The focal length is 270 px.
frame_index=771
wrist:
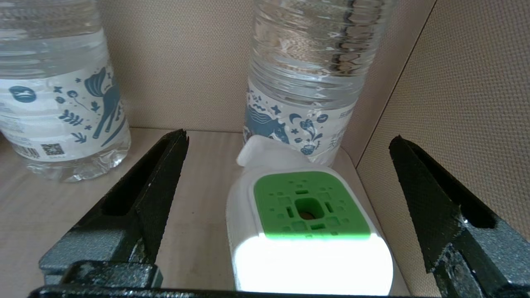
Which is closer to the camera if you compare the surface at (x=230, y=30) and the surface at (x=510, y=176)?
the surface at (x=510, y=176)
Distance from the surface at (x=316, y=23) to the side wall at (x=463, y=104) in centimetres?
about 8.2 cm
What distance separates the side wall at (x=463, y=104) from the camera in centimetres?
about 12.7 cm
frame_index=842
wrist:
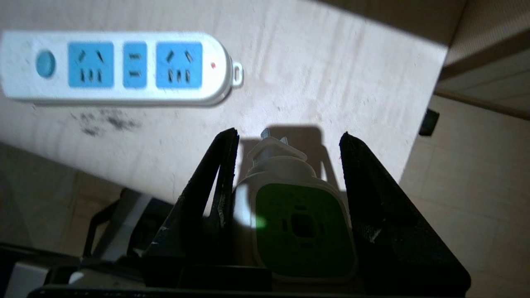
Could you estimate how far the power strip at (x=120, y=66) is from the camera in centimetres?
about 19.4 cm
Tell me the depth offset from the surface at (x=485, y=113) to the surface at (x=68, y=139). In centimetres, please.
about -67.9 cm
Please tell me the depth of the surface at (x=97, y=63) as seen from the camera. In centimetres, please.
about 19.4 cm
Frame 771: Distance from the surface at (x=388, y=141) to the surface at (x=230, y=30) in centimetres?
about 12.9 cm
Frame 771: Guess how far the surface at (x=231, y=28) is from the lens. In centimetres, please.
about 17.1 cm
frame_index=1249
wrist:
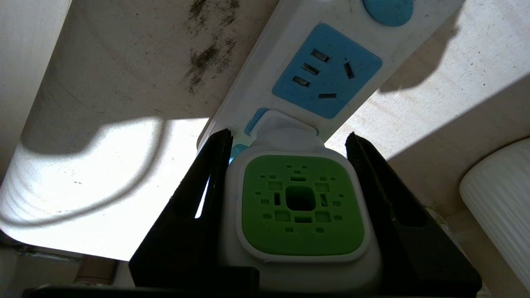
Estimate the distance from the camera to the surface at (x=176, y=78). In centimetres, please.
about 13.8 cm
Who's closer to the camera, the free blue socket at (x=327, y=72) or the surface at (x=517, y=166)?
the free blue socket at (x=327, y=72)
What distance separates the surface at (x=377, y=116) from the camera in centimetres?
about 16.9 cm
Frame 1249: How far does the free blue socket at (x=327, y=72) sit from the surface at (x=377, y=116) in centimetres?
about 7.0 cm
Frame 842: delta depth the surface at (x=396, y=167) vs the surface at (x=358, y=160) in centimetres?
about 11.1 cm
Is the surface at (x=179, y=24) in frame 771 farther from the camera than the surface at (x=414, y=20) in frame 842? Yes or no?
no
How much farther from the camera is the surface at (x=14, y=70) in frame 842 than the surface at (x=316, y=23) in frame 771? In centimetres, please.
8.5 cm
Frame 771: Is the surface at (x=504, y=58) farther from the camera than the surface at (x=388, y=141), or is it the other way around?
the surface at (x=388, y=141)
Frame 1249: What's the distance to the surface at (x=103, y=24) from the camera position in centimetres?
about 11.8 cm
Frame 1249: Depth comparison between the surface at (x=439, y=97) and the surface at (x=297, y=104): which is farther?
the surface at (x=439, y=97)
